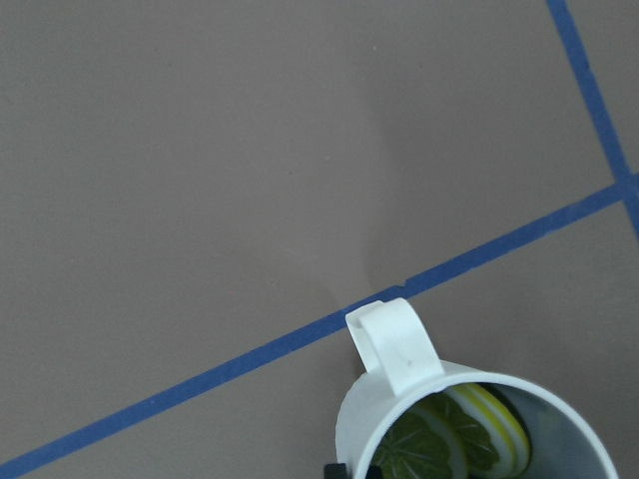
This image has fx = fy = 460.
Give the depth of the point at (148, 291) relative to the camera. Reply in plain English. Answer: It's 243 mm away.
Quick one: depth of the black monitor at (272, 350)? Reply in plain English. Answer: I don't see any black monitor in this image.
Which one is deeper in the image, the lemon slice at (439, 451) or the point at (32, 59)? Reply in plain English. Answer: The point at (32, 59) is deeper.
